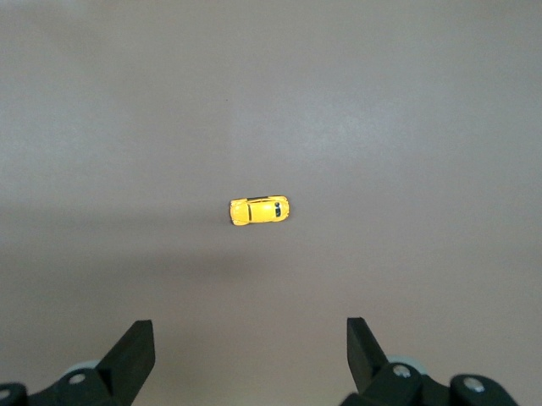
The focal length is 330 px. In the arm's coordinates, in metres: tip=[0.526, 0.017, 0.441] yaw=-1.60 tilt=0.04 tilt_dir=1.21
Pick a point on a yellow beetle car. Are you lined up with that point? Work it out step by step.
Yellow beetle car: pixel (266, 209)
Where the gripper would land: (273, 214)
Gap right in the picture ≈ -0.013 m
Gap up in the picture ≈ 0.009 m
Picture right, in the arm's axes = (cos(yaw), sin(yaw)) = (cos(-1.60), sin(-1.60)) = (-0.029, -1.000)
Picture up, in the arm's axes = (-sin(yaw), cos(yaw)) = (1.000, -0.029)
Move = gap right * picture right + gap up * picture up = -0.013 * (-0.029, -1.000) + 0.009 * (1.000, -0.029) = (0.009, 0.013) m
Target = tip + move = (0.526, 0.017) + (0.009, 0.013) = (0.535, 0.030) m
Distance to move = sqrt(0.009^2 + 0.013^2) = 0.016 m
Lined up (within 0.02 m)? 0.016 < 0.02, so yes
